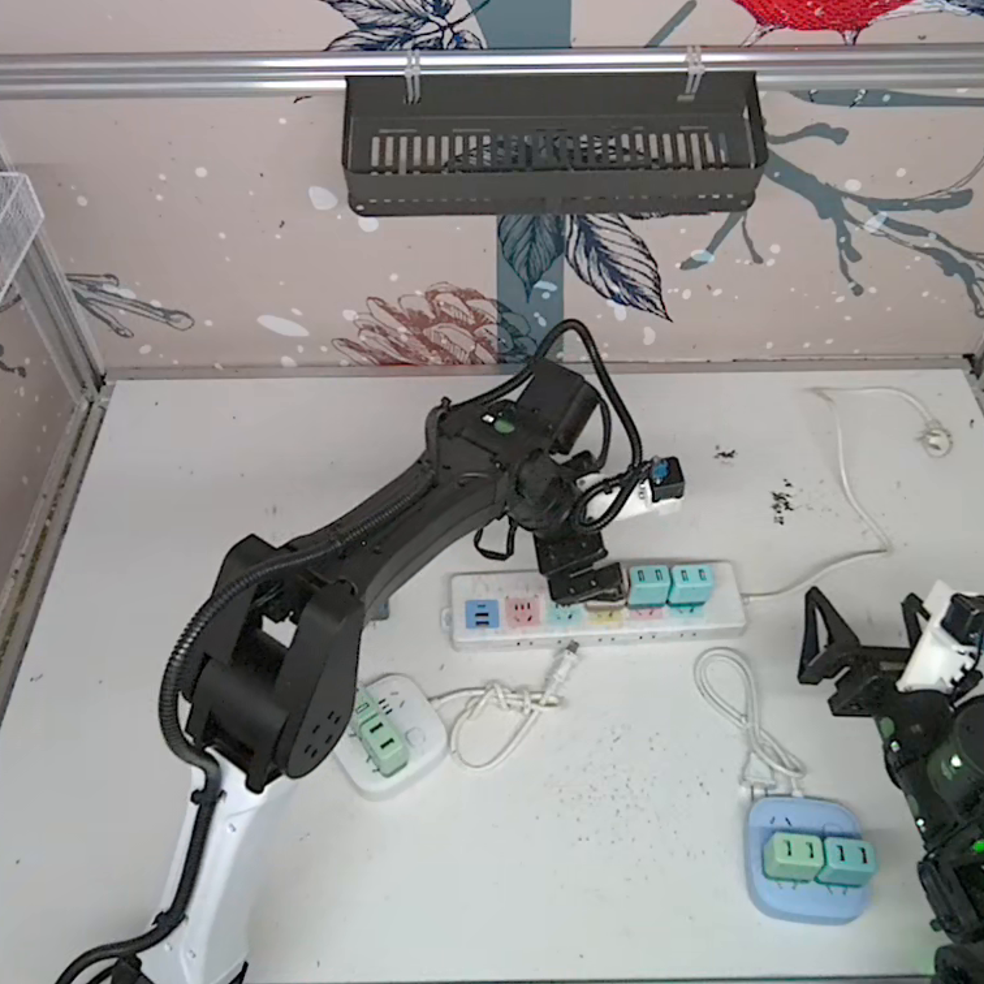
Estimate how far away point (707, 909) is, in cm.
82.2
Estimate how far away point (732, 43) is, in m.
0.958
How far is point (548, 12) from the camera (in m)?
0.938
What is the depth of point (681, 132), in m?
0.960
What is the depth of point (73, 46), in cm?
94.6
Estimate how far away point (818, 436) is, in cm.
116.3
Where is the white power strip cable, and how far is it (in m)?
(833, 517), 1.083 m
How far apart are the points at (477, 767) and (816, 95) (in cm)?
77.1
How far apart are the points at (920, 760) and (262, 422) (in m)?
0.830
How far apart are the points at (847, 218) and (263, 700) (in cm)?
89.4
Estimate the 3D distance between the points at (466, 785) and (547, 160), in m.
0.667
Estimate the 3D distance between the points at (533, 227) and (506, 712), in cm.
56.1
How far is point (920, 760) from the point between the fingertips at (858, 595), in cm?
15.9
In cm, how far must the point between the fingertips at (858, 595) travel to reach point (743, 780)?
20.9
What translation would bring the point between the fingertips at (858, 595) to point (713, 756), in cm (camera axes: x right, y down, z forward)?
-10.6, 16.7, 8.3
